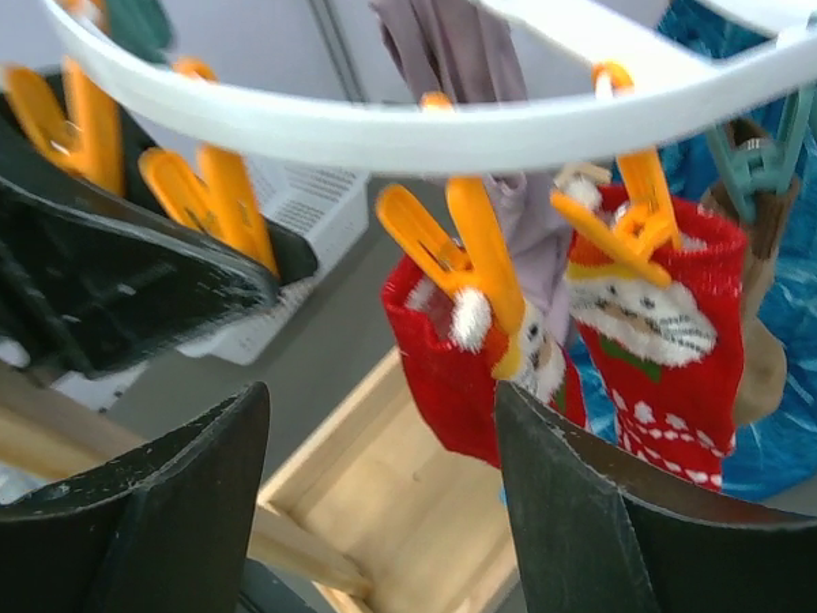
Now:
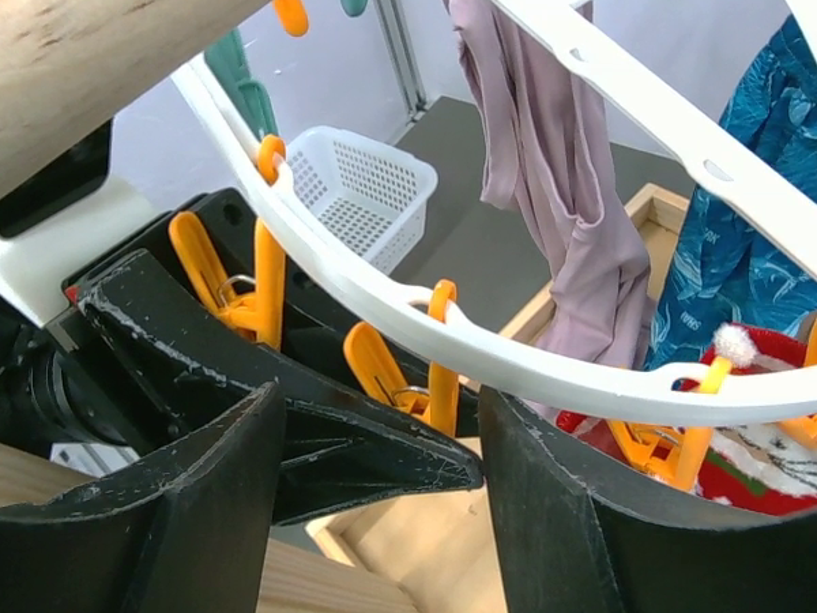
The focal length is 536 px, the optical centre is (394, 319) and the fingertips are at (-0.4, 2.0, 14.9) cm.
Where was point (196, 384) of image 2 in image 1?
[20, 212]
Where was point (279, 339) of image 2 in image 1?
[116, 187]
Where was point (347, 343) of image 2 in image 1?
[150, 167]
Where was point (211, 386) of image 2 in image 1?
[29, 210]
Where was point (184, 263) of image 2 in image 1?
[15, 109]
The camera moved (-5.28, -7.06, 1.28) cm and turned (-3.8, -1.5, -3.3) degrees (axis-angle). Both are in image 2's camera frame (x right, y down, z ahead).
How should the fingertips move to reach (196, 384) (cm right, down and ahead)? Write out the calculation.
Same point in image 1: (20, 212)
Lens distortion: small
Without the rotation = (20, 212) rotated by (3.8, 1.5, 3.3) degrees = (42, 156)
Disparity in y = 156 - 384 = -228 px
Pixels from centre = 156 - 319 = -163 px
Depth = (focal length * move down - pixels from centre * move ahead) / disparity = (536 * (-7.06) - (-163) * 1.28) / (-228) = (-3784.16 - (-208.64)) / (-228) = -3575.52 / (-228) = 15.7 cm
Right of the camera = (x - centre x) * depth / focal length = (196 - 394) * 15.7 / 536 = -5.8 cm
Down from the camera = (y - centre y) * depth / focal length = (384 - 319) * 15.7 / 536 = 1.9 cm
From the fingertips = (right, down, depth) - fingertips = (-5.8, 1.9, 15.7) - (-0.4, 2.0, 14.9) = (-5.4, -0.1, 0.8) cm
Between the fingers? no
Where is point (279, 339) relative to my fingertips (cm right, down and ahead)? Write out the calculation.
Same point in image 1: (116, 187)
Lens distortion: small
Without the rotation = (116, 187) rotated by (3.8, 1.5, 3.3) degrees = (137, 135)
Disparity in y = 135 - 339 = -204 px
Pixels from centre = 135 - 319 = -184 px
Depth = (focal length * move down - pixels from centre * move ahead) / disparity = (536 * (-7.06) - (-184) * 1.28) / (-204) = (-3784.16 - (-235.52)) / (-204) = -3548.64 / (-204) = 17.4 cm
Right of the camera = (x - centre x) * depth / focal length = (279 - 394) * 17.4 / 536 = -3.7 cm
Down from the camera = (y - centre y) * depth / focal length = (339 - 319) * 17.4 / 536 = 0.6 cm
From the fingertips = (right, down, depth) - fingertips = (-3.7, 0.6, 17.4) - (-0.4, 2.0, 14.9) = (-3.3, -1.4, 2.5) cm
Between the fingers? no
